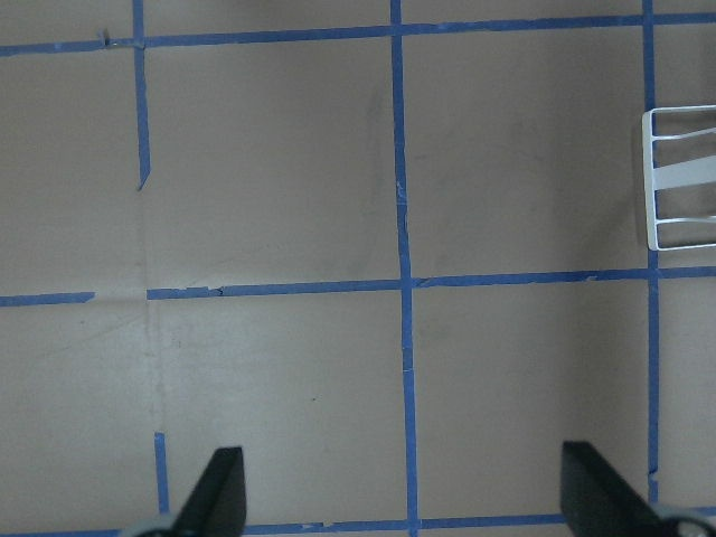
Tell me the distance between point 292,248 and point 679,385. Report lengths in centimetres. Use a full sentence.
The segment joining point 292,248 and point 679,385 has a length of 39.9 centimetres.
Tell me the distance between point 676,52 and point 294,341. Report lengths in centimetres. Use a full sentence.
The segment joining point 676,52 and point 294,341 has a length of 45.4 centimetres.
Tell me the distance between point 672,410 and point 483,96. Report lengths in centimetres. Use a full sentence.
The segment joining point 672,410 and point 483,96 has a length of 35.5 centimetres.
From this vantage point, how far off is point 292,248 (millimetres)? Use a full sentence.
Point 292,248 is at a depth of 501 millimetres.
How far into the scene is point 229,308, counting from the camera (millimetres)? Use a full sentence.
Point 229,308 lies at roughly 505 millimetres from the camera.
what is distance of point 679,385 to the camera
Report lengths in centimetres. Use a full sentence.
Looking through the camera, point 679,385 is about 50.5 centimetres away.
